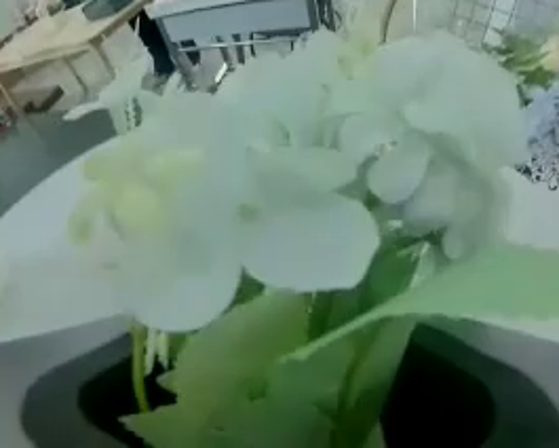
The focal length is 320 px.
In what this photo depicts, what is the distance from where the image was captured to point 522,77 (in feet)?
1.26

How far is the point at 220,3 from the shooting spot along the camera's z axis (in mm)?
976

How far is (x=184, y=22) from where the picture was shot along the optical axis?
3.528 ft

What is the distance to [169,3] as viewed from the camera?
39.81 inches

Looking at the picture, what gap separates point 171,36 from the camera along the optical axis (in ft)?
3.78

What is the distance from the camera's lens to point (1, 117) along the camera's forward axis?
1863 mm
